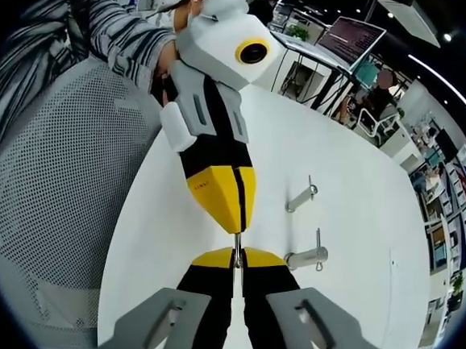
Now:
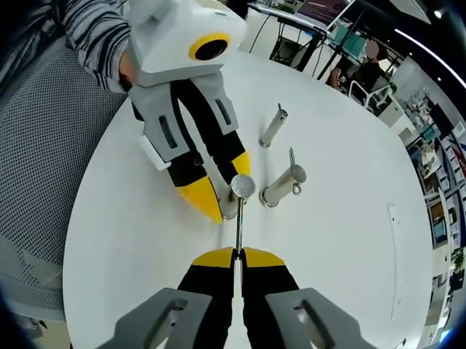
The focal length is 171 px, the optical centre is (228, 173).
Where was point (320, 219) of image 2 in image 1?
[329, 275]
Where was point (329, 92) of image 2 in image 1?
[345, 135]
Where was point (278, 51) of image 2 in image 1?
[292, 75]
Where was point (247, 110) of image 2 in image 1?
[275, 169]
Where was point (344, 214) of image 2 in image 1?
[349, 267]
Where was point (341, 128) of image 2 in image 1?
[355, 179]
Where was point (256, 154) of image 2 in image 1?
[282, 220]
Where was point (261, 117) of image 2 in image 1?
[287, 176]
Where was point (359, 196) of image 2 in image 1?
[364, 248]
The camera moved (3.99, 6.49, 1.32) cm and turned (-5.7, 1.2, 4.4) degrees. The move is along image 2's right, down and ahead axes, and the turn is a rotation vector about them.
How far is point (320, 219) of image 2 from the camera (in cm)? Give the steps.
In image 1: (329, 275)
Lens distortion: too large to triangulate
Depth by eye ≈ 20.4 cm
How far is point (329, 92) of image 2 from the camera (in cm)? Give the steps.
In image 1: (345, 135)
Lens distortion: too large to triangulate
Depth by eye ≈ 44.0 cm
